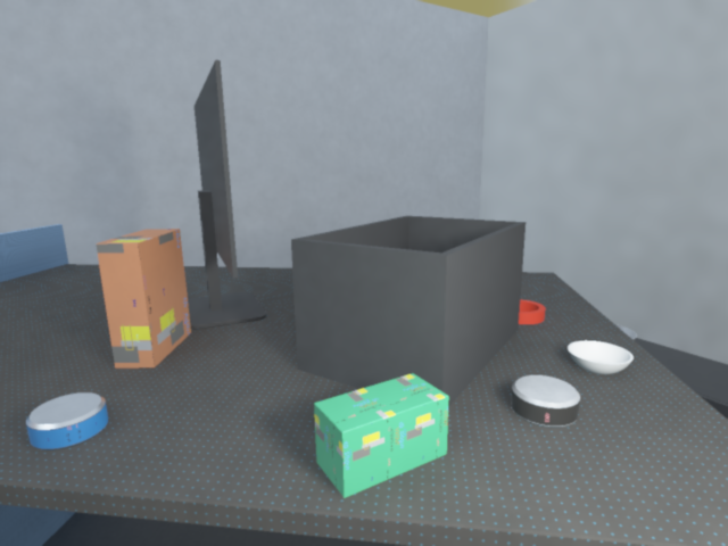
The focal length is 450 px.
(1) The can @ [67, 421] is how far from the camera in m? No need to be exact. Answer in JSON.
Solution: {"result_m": 0.54}
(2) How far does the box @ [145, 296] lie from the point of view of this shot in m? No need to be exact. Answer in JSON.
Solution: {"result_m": 0.73}
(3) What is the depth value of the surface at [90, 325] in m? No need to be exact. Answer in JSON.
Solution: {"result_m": 0.97}
